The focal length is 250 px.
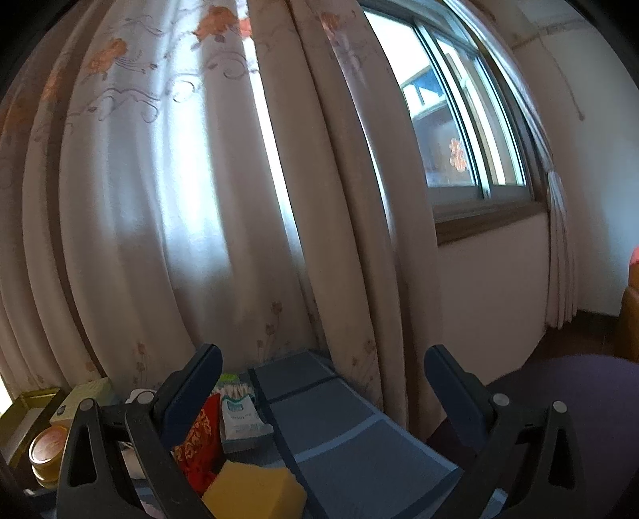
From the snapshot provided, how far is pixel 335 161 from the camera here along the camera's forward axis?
259 millimetres

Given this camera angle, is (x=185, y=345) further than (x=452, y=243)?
No

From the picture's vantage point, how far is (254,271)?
14.09 inches

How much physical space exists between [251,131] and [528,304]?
1179mm

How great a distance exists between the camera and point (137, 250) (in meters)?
0.276

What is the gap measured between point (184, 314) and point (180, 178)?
0.204m

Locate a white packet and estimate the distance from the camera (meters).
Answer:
(240, 415), 0.212 meters

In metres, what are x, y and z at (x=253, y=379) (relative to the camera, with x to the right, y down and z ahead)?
(-0.105, 0.162, 0.347)

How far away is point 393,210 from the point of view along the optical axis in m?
0.335

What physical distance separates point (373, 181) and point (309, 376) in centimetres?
27.3

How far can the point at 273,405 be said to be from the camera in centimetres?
27.7

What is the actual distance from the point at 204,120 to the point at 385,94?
29.0 centimetres

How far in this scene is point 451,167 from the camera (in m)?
0.770

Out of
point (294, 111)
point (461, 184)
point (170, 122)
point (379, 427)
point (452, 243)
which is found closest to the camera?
point (379, 427)

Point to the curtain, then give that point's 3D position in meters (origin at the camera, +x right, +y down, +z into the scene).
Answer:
[200, 200], at (-0.178, -0.109, 0.317)

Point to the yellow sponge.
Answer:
(256,493)

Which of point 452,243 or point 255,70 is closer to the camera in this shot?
point 255,70

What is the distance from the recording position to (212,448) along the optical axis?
0.179m

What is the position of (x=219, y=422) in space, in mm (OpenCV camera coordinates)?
(-106, 153, 206)

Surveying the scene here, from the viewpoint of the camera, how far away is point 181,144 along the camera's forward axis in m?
0.293
